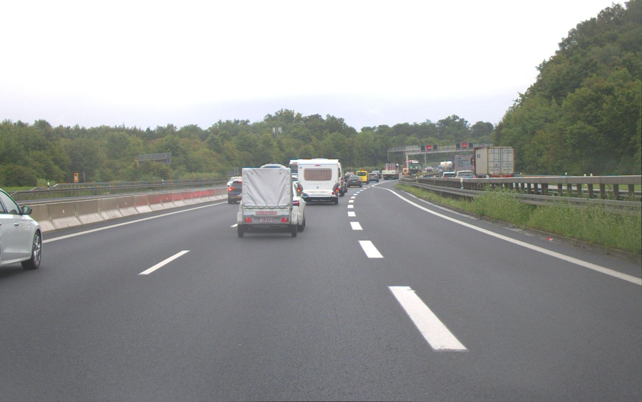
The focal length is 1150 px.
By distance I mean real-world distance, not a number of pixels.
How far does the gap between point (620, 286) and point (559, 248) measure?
29.2 feet

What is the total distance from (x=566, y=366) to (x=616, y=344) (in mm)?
1281

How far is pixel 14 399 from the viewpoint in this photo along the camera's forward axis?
8.02m

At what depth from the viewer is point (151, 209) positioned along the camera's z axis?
47.9 m

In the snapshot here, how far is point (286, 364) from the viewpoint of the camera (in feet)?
31.1

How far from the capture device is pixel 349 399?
26.0ft

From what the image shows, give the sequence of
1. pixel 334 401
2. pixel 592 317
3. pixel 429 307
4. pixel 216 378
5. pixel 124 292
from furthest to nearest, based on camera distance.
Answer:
pixel 124 292 → pixel 429 307 → pixel 592 317 → pixel 216 378 → pixel 334 401

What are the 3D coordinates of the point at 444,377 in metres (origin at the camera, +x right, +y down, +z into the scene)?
(0.98, 1.39, 8.90)

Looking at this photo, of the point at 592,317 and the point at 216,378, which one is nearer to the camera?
the point at 216,378

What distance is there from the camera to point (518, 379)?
8.85m

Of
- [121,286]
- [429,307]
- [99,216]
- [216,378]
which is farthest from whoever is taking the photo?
[99,216]

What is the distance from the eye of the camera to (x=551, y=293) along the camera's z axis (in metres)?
15.2

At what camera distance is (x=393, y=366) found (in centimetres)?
934

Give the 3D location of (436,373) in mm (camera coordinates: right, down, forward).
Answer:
(932, 1388, 9095)

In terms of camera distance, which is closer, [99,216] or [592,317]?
[592,317]

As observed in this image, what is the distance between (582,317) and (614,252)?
11.7 metres

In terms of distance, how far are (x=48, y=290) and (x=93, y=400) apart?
7.87 metres

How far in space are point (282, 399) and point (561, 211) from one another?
24817 millimetres

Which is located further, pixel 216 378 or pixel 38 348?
pixel 38 348

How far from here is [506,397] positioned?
8.06 meters

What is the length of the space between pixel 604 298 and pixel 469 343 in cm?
449

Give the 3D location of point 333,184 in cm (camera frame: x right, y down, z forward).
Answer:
(78, -70, 6315)

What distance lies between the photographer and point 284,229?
2865cm
